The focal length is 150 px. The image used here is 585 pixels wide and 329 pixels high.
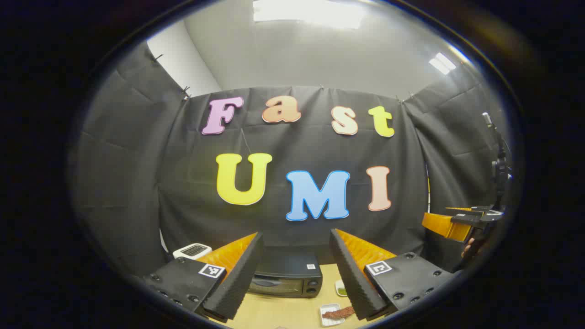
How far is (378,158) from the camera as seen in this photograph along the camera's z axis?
82.0cm

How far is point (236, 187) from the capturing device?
78.4 cm

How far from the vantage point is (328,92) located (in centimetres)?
90.8

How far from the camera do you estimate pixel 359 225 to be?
730 mm

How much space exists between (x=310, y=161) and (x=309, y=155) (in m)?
0.04

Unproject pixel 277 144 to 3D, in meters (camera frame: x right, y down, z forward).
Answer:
(-0.093, -0.145, 0.837)

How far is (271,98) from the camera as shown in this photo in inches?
35.66

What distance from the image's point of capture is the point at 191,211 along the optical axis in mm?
723

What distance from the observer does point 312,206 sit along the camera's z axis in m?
0.76

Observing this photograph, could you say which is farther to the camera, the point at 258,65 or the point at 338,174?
the point at 258,65

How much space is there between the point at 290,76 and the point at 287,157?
192.0 centimetres

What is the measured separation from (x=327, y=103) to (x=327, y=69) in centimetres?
145.1

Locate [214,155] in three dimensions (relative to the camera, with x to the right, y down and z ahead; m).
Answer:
(-0.491, -0.078, 0.819)

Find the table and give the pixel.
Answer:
(279, 313)

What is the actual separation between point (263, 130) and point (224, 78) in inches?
81.35

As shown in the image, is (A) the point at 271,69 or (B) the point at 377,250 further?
(A) the point at 271,69

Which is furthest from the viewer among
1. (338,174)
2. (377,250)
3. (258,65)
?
(258,65)

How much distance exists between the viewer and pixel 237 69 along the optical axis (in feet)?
5.70
